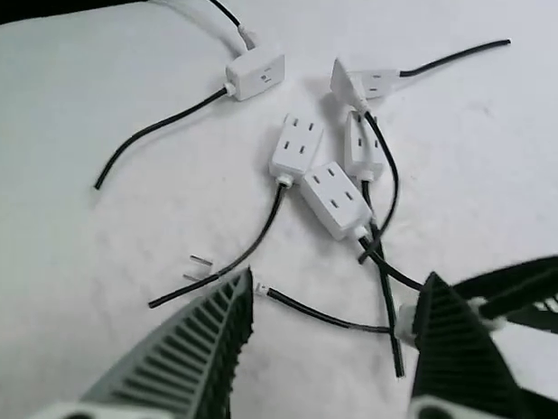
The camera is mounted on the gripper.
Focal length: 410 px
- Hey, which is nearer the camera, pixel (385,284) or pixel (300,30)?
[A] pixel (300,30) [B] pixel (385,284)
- [B] pixel (385,284)
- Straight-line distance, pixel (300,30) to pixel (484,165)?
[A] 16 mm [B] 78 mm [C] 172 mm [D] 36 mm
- [C] 172 mm
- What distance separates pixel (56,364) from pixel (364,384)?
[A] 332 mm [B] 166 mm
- [B] 166 mm
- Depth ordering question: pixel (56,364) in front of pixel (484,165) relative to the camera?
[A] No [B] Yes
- [B] Yes
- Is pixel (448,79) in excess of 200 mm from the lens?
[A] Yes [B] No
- [A] Yes
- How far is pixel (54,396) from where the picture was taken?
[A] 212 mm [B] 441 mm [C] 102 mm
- [A] 212 mm
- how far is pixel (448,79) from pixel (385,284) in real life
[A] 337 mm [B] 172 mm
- [B] 172 mm
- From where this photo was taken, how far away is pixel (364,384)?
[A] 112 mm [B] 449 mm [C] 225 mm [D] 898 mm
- [C] 225 mm
